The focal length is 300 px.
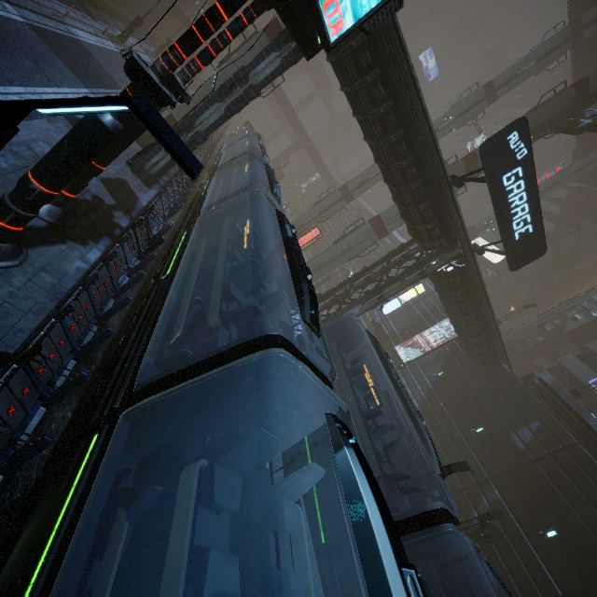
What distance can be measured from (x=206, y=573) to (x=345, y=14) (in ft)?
26.1

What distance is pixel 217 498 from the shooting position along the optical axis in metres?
3.36

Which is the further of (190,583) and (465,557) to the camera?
(465,557)

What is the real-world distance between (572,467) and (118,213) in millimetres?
28570

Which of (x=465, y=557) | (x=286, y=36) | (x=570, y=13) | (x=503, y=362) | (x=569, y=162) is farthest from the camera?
(x=569, y=162)

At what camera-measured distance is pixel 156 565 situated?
14.7 feet

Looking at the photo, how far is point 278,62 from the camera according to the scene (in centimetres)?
1211

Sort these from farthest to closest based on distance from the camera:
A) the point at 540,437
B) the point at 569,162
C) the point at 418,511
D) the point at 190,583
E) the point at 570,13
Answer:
the point at 569,162 > the point at 570,13 > the point at 540,437 > the point at 418,511 > the point at 190,583

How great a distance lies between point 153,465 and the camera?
532cm

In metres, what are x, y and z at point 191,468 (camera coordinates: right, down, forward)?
(-1.21, 1.93, 3.38)

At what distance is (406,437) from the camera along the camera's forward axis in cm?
2572

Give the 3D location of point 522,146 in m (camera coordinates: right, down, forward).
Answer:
(9.52, -6.43, 12.67)

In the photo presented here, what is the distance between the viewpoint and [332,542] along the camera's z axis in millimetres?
7914

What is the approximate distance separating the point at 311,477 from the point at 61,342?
5469 mm

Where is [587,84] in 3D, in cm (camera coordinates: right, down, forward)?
(2222, -1647, 2297)

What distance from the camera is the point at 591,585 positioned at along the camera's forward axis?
1567 cm

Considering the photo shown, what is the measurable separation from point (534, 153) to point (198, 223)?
8053cm

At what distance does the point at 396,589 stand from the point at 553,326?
43896 mm

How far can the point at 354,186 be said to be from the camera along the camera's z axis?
35.6 metres

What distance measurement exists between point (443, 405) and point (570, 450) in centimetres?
829

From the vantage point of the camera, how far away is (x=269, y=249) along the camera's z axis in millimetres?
11203

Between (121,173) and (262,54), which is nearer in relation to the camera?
(262,54)

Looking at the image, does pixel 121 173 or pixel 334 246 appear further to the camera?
pixel 334 246
